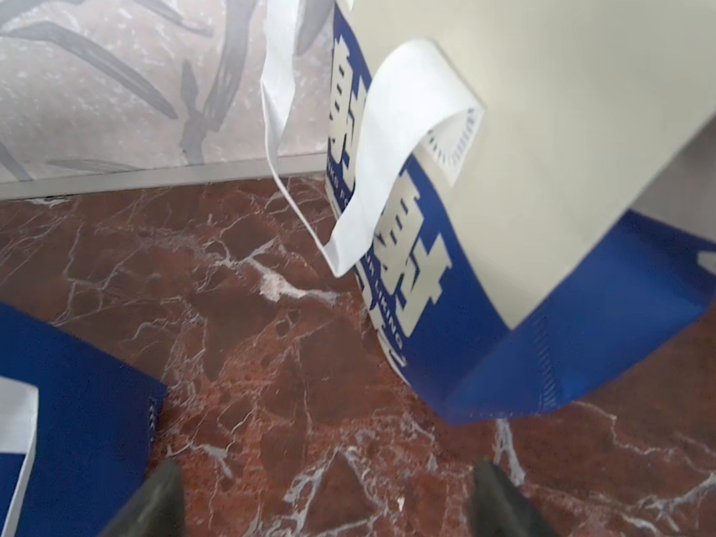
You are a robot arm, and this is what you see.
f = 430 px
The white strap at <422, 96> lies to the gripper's right.
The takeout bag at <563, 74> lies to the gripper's right.
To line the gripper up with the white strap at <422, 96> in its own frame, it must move 0.07 m up.
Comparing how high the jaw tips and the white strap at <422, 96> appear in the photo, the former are lower.
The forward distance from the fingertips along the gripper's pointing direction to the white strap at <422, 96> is 0.05 m.
